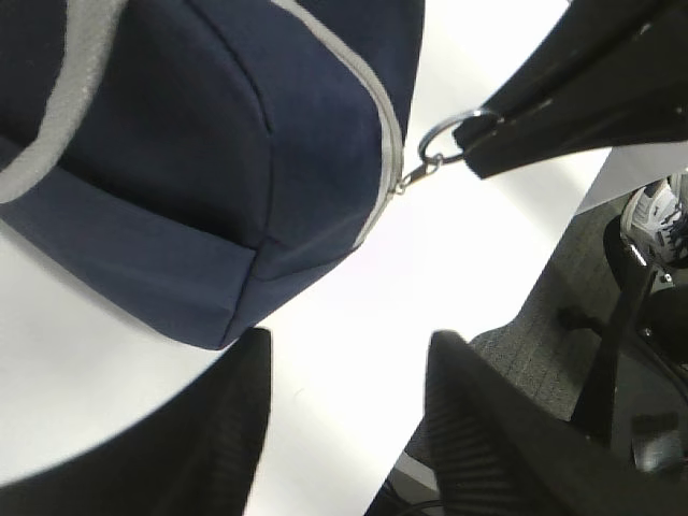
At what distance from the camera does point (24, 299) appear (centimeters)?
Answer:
Approximately 30 cm.
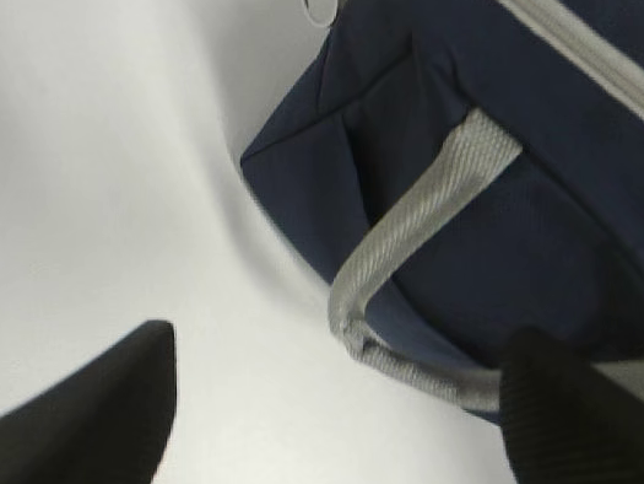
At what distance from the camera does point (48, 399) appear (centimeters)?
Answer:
Approximately 9 cm.
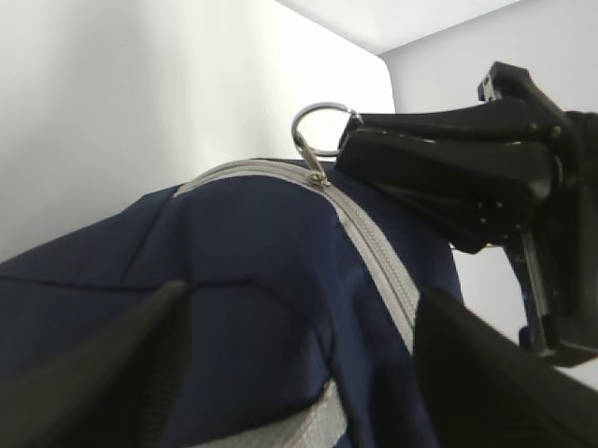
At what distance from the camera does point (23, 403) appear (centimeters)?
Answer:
Approximately 6 cm.
